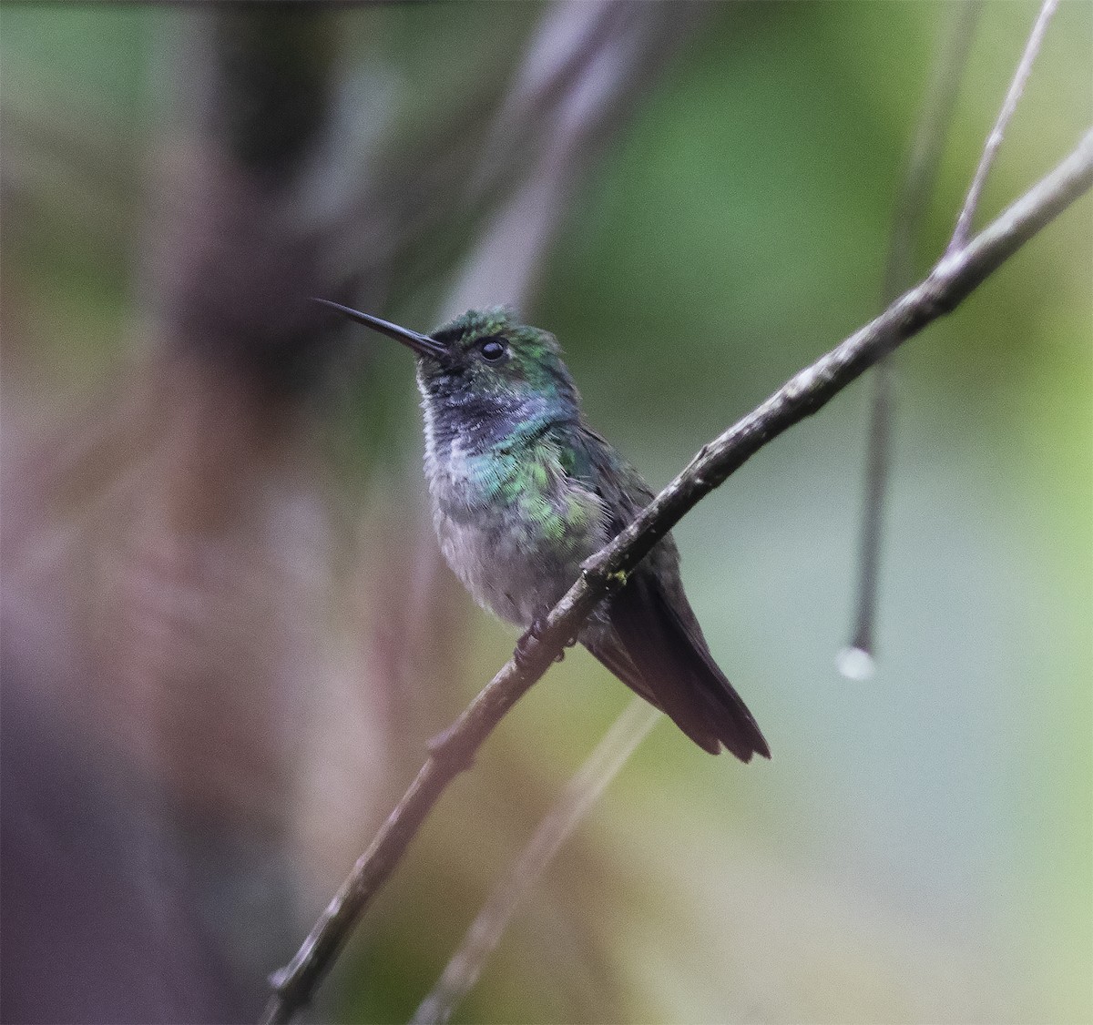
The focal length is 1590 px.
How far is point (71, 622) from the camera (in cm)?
26.6
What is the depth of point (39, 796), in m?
0.250
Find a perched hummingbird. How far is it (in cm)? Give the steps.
Pixel: (554, 512)
Opposite edges: (324, 299), (741, 758)
Apparent size = √((741 − 324)² + (758 − 299)²) = 620 px
Physical size ≈ 8.2 cm
Distance = focal length × physical size ÷ apparent size = 1590 × 8.2 ÷ 620 = 21.0 cm
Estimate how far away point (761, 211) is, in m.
0.234
